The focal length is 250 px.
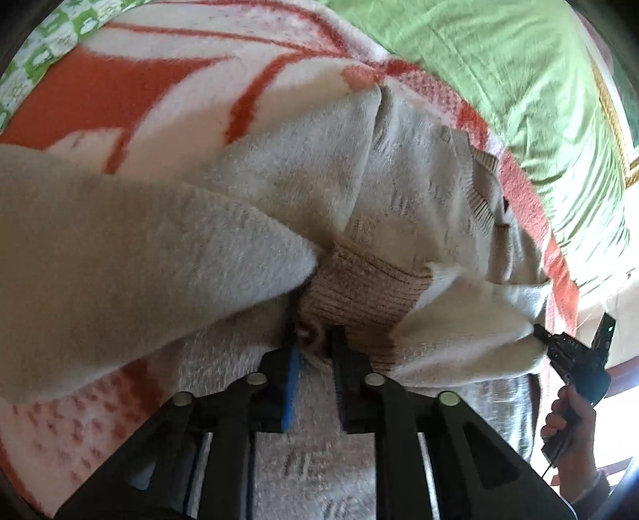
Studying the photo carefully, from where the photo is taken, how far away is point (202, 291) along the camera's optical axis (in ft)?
0.292

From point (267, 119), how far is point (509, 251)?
299 millimetres

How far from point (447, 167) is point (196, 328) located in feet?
0.765

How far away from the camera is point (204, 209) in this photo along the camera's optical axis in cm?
8.9

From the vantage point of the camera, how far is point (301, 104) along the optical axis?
15.0 centimetres

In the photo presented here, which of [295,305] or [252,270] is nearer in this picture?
[252,270]

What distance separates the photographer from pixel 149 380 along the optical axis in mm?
86

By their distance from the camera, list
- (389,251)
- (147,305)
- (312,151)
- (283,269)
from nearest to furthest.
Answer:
(147,305) < (283,269) < (312,151) < (389,251)

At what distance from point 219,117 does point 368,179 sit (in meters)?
0.107

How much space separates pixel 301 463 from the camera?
0.344 ft

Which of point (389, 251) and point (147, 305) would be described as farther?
point (389, 251)

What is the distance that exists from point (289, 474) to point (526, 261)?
15.18 inches

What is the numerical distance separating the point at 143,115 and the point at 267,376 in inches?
6.26

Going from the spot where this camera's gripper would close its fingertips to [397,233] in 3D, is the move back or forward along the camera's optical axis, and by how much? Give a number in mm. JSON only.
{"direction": "forward", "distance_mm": 38}

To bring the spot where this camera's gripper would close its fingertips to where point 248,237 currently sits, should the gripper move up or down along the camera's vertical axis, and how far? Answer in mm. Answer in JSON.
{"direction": "up", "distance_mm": 47}

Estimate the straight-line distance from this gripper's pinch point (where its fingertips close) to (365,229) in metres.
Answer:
0.073

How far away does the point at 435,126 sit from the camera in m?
0.199

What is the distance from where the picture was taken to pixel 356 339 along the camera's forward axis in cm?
12.4

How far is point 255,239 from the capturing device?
3.81 inches

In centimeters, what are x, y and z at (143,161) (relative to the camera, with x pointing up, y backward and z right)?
(5.7, -9.9, -9.1)

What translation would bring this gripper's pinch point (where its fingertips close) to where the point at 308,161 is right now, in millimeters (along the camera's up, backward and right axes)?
(97, -4, -3)

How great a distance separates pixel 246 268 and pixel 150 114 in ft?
0.389

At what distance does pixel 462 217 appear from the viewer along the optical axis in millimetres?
205

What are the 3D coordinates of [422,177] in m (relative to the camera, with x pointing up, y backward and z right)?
(0.075, -0.182, 0.089)

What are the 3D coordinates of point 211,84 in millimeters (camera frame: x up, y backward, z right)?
(126, -123, -71)

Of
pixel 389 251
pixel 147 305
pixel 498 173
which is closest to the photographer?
pixel 147 305

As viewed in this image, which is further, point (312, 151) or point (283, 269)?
point (312, 151)
